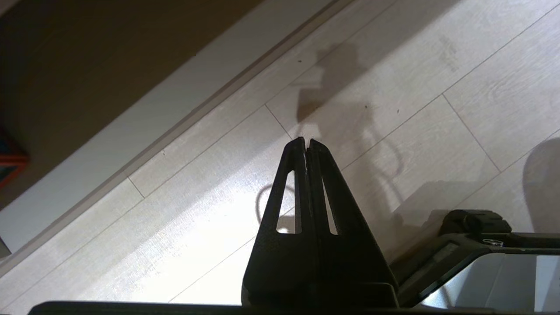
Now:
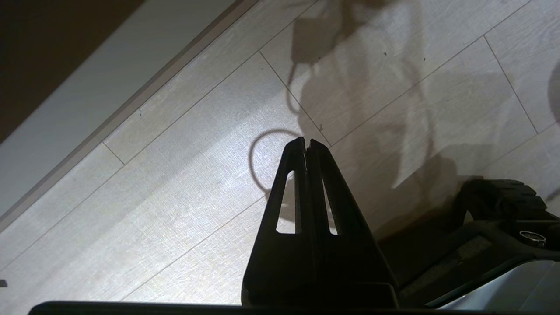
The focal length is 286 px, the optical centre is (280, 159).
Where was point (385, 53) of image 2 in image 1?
[366, 106]
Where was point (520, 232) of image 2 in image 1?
[483, 239]
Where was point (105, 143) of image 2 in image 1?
[130, 178]
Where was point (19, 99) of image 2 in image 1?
[71, 137]
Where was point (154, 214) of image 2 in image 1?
[165, 245]
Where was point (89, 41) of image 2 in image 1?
[134, 93]
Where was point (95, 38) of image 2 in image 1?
[139, 91]
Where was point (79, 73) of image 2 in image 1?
[122, 117]
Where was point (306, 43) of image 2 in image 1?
[302, 99]
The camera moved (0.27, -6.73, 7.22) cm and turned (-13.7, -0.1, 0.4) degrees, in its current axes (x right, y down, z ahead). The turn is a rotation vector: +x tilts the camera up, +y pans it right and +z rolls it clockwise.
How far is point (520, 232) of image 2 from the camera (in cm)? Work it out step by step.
Match in image 1: (483, 239)
Lens distortion: small
Without the rotation = (483, 239) rotated by (13.7, 0.1, -0.4) degrees = (477, 167)
Disparity in y = 167 - 232 = -65 px
Pixels from centre = 167 - 159 = 8 px
Depth = (focal length · move down - pixels from centre · move ahead) / disparity = (286 · (-6.73) - 8 · 7.22) / (-65) = (-1924.78 - 57.76) / (-65) = -1982.54 / (-65) = 30.5 cm
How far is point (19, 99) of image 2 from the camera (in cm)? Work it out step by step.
Match in image 1: (71, 137)
Lens distortion: small
Without the rotation = (71, 137) rotated by (13.7, 0.1, -0.4) degrees = (61, 67)
Disparity in x = 61 - 19 = 42 px
Pixels from centre = 61 - 280 = -219 px
Depth = (focal length · move right - pixels from centre · move ahead) / disparity = (286 · 0.27 - (-219) · 7.22) / 42 = (77.22 - (-1581.18)) / 42 = 1658.4 / 42 = 39.5 cm
